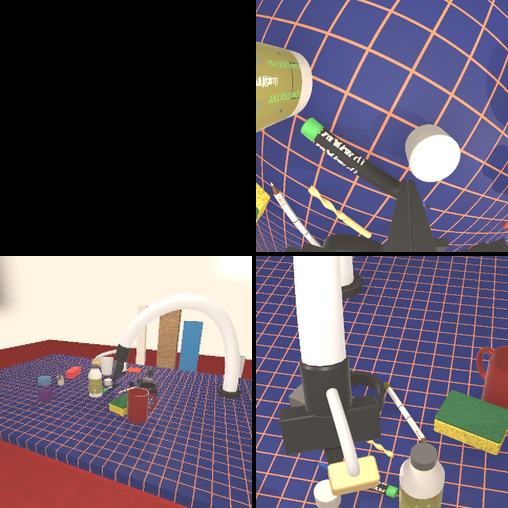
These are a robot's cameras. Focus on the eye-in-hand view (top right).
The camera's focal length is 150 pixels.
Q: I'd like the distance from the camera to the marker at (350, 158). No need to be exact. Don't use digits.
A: Ten centimetres.
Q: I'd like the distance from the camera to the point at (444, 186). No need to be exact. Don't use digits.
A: Twelve centimetres.
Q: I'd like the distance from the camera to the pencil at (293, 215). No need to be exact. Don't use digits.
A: Thirteen centimetres.
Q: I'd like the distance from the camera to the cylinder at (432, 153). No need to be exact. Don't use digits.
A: Eight centimetres.
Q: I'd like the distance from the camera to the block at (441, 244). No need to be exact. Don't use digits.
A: Fourteen centimetres.
